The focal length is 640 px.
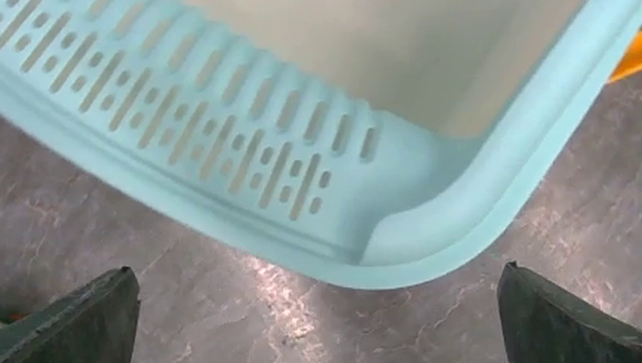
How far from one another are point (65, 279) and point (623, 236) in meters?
0.352

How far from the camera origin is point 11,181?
1.262ft

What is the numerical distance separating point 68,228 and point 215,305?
3.97 inches

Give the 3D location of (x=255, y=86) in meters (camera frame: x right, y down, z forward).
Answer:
(-0.029, -0.042, 0.286)

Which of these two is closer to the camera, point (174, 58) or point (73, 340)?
point (73, 340)

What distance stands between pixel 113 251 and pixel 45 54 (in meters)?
0.155

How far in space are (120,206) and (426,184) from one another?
19.9 cm

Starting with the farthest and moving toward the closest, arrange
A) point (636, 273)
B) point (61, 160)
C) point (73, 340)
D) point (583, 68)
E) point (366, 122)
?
point (636, 273), point (61, 160), point (366, 122), point (583, 68), point (73, 340)

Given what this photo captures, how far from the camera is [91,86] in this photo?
0.900ft

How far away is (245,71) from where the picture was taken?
0.287m

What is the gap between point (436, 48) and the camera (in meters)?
0.387

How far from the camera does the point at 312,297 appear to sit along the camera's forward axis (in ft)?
1.315

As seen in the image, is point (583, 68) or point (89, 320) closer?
point (89, 320)

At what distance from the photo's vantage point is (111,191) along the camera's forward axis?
15.29 inches

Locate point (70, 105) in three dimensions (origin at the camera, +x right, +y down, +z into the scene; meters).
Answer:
(-0.106, -0.032, 0.273)

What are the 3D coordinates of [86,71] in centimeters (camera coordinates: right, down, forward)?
(-10.0, -4.7, 27.4)

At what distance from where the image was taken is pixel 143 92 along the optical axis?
27.8 centimetres

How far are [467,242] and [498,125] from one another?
5.7 centimetres

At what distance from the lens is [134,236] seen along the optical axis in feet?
1.286

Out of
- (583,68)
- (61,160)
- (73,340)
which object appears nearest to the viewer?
(73,340)

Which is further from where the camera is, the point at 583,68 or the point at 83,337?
the point at 583,68

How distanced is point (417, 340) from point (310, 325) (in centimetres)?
6.9

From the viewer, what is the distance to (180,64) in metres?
0.283
